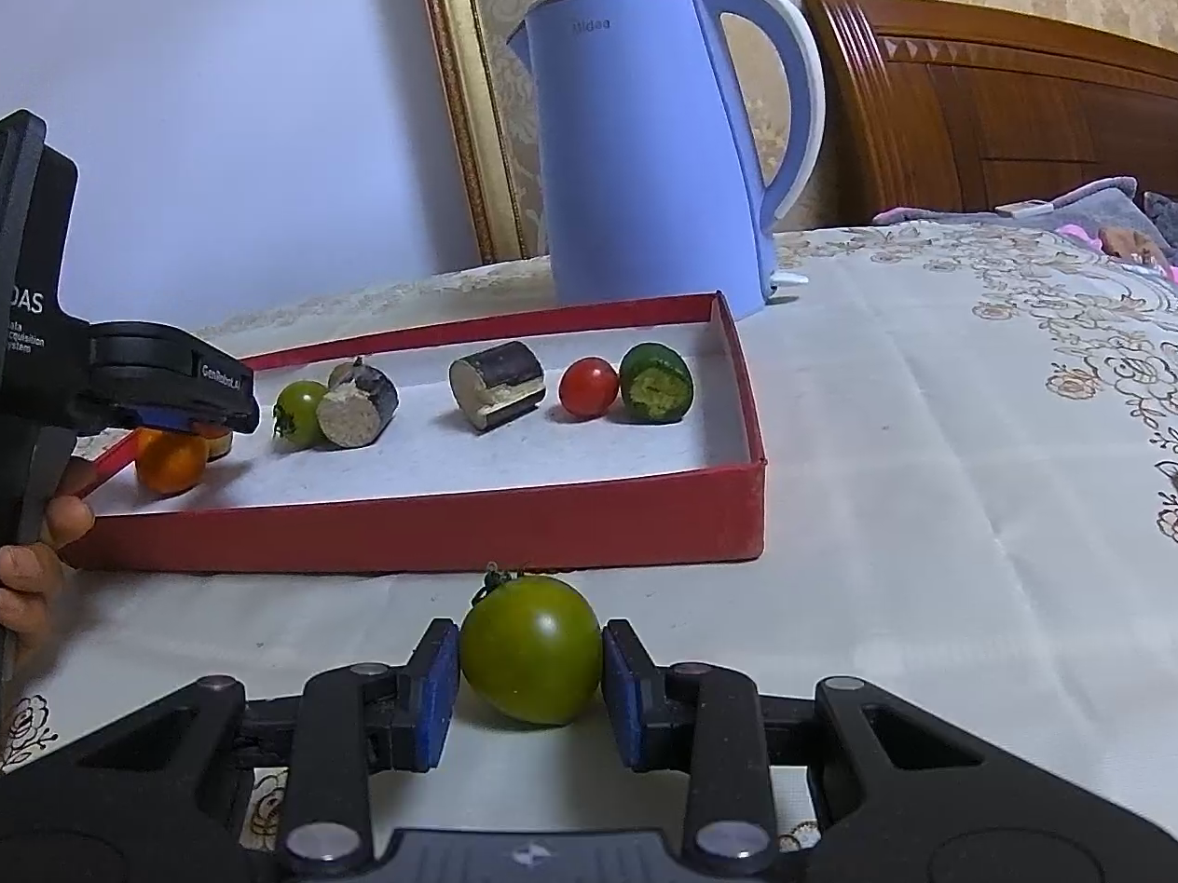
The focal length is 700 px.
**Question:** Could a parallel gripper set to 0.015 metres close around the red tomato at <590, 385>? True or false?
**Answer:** false

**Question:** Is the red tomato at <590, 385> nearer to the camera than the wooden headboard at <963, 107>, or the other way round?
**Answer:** the red tomato

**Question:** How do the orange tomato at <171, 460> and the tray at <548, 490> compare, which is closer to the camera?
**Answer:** the tray

